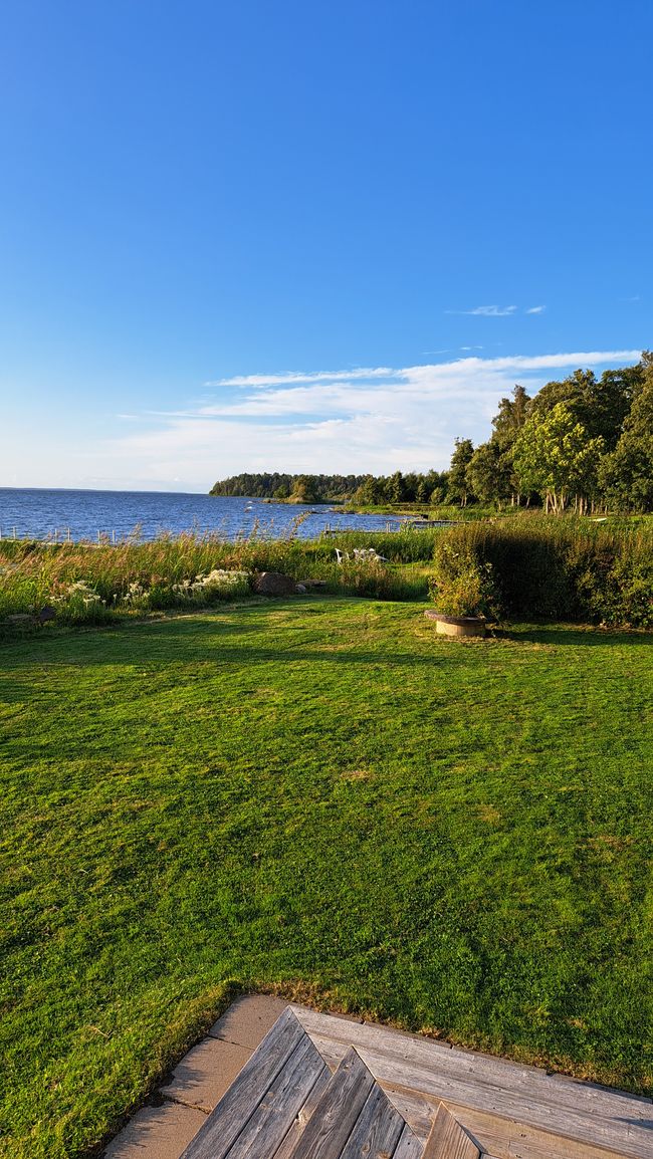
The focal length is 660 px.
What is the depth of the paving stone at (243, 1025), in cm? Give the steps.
Edge pixels: (208, 1035), (287, 1002)
Physical size ~ 28.9 cm
Size in pixels = sqrt((287 - 208)**2 + (1035 - 1002)**2) = 86 px
Depth = focal length * physical size / size in pixels = 660 * 28.9 / 86 = 221.8 cm
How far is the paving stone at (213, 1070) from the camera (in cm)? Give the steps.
Edge pixels: (163, 1095), (253, 1051)
Physical size ~ 30.9 cm
Size in pixels = sqrt((253 - 163)**2 + (1095 - 1051)**2) = 100 px
Depth = focal length * physical size / size in pixels = 660 * 30.9 / 100 = 203.9 cm
